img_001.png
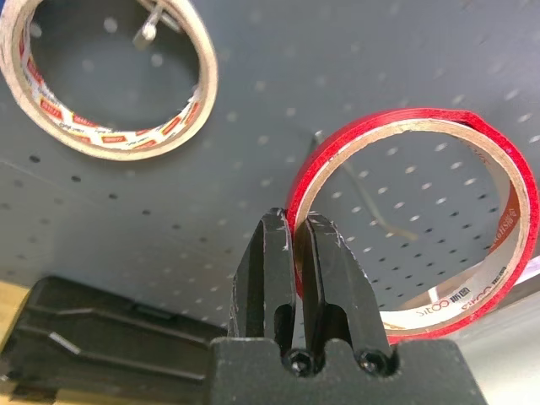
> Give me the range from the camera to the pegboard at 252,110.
Approximately 20.3 centimeters
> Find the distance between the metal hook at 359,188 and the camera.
Approximately 25.6 centimeters
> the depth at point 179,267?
Approximately 28.7 centimeters
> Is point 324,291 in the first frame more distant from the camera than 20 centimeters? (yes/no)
No
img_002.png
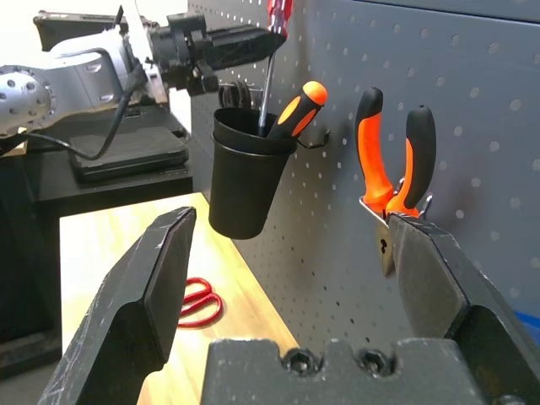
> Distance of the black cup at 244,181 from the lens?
Approximately 30.8 centimeters
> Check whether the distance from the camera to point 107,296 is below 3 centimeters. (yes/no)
No
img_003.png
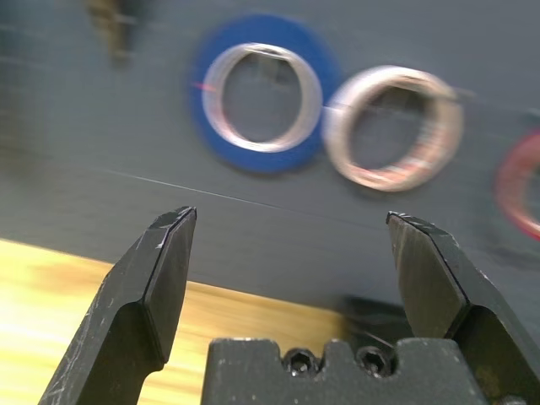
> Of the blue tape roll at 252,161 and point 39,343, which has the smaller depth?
The blue tape roll at 252,161
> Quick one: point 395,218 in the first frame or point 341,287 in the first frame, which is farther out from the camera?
Point 395,218 in the first frame
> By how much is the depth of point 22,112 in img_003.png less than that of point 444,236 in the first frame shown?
7.4 centimeters
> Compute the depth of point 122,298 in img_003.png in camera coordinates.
Approximately 7.4 centimeters
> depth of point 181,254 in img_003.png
Approximately 10.4 centimeters
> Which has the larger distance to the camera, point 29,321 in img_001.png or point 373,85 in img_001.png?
Point 29,321 in img_001.png
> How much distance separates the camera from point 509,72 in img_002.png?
Approximately 18.1 centimeters
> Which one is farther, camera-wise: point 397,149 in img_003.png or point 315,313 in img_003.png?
Point 315,313 in img_003.png
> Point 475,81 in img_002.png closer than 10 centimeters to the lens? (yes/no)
No
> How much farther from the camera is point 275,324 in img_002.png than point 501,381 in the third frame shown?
42.7 centimeters
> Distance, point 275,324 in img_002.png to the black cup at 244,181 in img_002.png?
Approximately 27.9 centimeters
